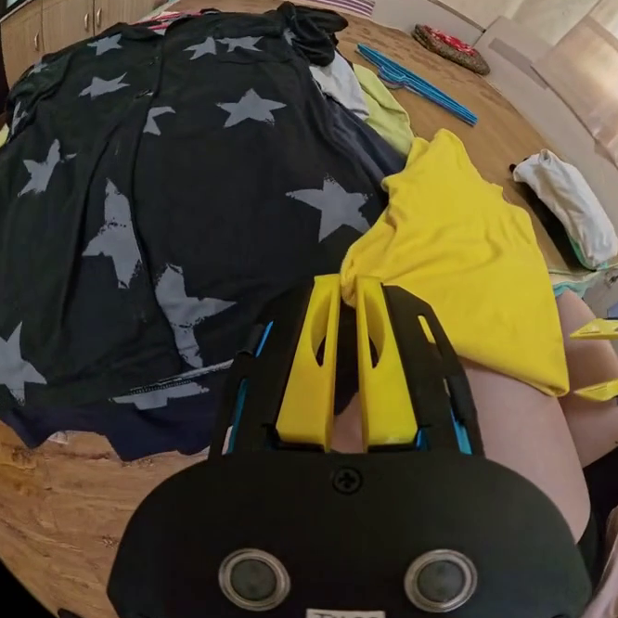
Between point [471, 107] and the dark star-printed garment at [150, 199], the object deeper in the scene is point [471, 107].
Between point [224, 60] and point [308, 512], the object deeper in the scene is point [224, 60].
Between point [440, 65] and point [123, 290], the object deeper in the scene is point [440, 65].
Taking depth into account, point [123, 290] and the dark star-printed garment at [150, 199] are 7 cm apart.
